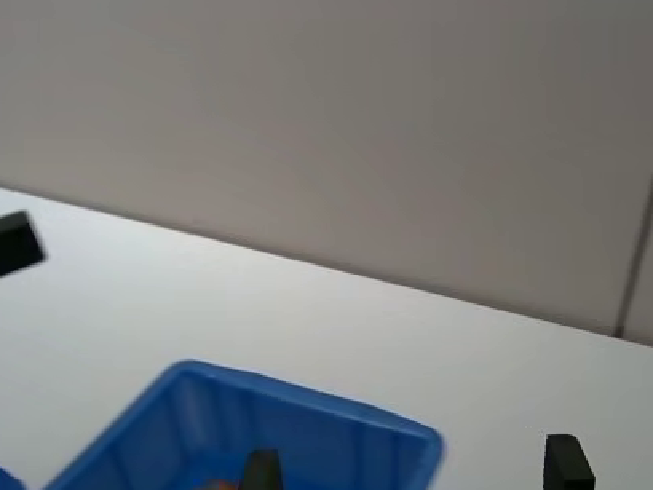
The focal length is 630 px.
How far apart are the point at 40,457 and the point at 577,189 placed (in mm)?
437

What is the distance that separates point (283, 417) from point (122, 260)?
336 millimetres

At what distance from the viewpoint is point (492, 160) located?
0.505 meters

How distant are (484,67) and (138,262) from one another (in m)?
0.380

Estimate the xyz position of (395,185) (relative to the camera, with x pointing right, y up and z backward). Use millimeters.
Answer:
(62, 52, -561)

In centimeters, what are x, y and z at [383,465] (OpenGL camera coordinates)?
(3.3, -12.8, -35.4)

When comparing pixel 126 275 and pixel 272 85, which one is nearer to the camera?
pixel 272 85

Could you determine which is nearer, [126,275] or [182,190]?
[126,275]

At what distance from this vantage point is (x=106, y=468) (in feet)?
1.133

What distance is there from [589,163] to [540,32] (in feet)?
0.337

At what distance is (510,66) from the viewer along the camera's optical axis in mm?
464

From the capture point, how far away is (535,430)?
1.393 ft

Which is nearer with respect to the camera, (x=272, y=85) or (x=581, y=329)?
(x=581, y=329)

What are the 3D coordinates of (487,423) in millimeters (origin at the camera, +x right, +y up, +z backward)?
(115, -128, -433)

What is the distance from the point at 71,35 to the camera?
0.659 m

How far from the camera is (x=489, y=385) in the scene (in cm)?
46.6

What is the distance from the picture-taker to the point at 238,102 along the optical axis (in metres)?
0.604

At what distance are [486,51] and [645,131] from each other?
0.130 meters

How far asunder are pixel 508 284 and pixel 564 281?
50 millimetres

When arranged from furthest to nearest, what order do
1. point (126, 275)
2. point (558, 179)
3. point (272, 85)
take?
point (126, 275)
point (272, 85)
point (558, 179)

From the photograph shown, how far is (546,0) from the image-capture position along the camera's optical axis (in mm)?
432

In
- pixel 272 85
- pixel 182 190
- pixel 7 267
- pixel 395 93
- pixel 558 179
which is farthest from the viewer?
pixel 182 190

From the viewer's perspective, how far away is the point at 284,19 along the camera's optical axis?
0.540m
